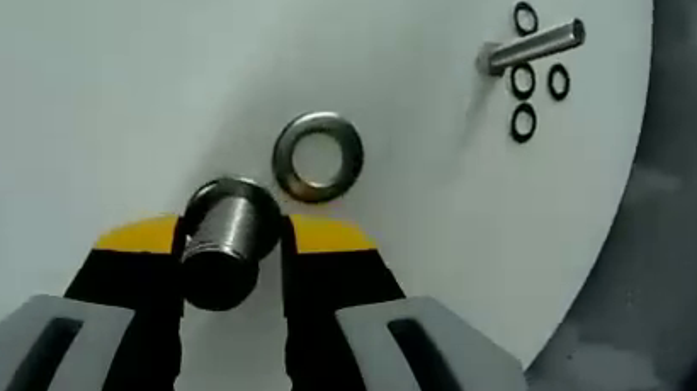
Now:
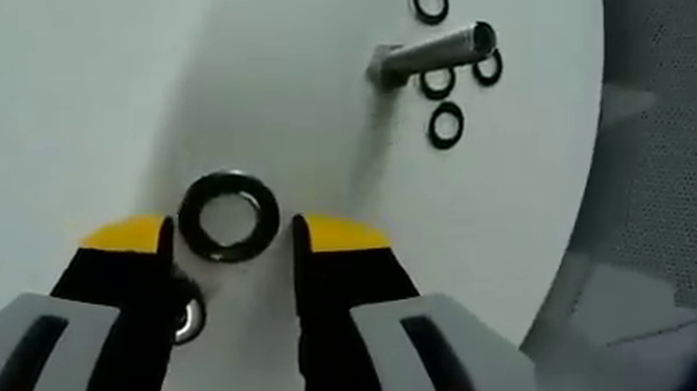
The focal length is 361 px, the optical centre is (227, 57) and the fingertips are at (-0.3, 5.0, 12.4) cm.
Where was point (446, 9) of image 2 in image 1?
[535, 26]
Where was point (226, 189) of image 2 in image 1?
[319, 128]
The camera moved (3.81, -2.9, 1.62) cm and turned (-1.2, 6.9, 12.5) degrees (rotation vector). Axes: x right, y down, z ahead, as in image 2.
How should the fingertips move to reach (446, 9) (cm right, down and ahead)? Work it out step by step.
Match in image 1: (535, 26)
Lens distortion: too large to triangulate
Depth: about 13.2 cm
Right of the camera: about 9.3 cm
Down from the camera: about -2.0 cm
From the fingertips = (right, down, depth) - fingertips = (9.3, -2.0, 13.2) - (-0.3, 5.0, 12.4) = (9.6, -7.0, 0.8) cm
Between the fingers? no
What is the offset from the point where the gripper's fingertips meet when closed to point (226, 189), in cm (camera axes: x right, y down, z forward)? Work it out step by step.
Match in image 1: (319, 128)
Lens distortion: too large to triangulate
Depth: about 12.6 cm
Right of the camera: about -0.1 cm
Down from the camera: about 4.9 cm
From the fingertips = (right, down, depth) - fingertips = (-0.1, 4.9, 12.6) - (-0.3, 5.0, 12.4) = (0.2, -0.1, 0.2) cm
Between the fingers? yes
